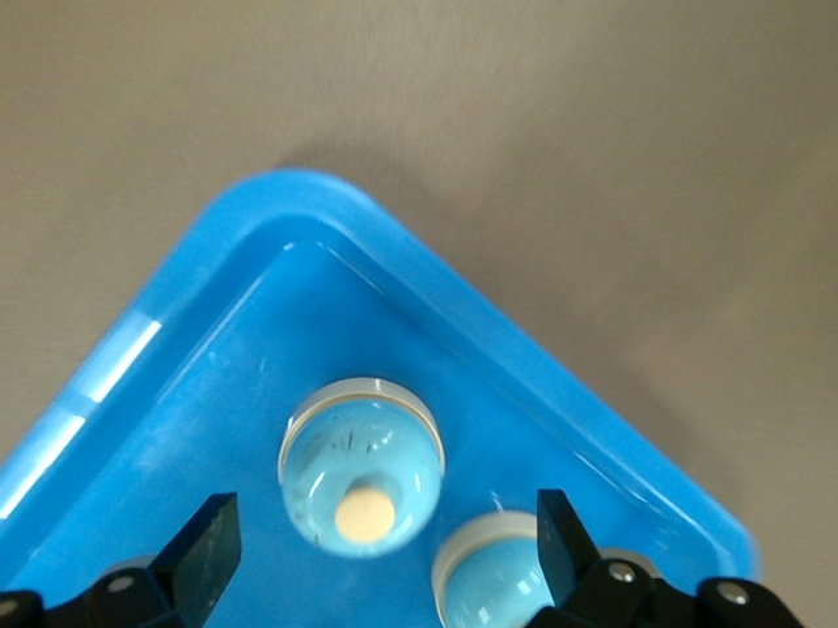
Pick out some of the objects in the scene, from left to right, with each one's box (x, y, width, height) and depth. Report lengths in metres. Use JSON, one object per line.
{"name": "blue plastic tray", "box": [0, 171, 756, 456], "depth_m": 0.186}
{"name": "light blue cup", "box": [278, 378, 167, 181], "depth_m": 0.168}
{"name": "light blue cup", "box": [432, 512, 122, 116], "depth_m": 0.201}

